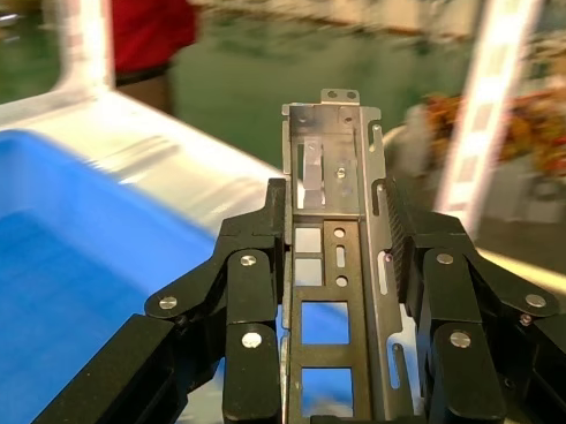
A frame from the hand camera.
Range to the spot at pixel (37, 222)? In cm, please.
42.1

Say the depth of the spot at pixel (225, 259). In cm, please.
12.1

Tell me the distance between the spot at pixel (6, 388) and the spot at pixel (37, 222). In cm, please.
15.9

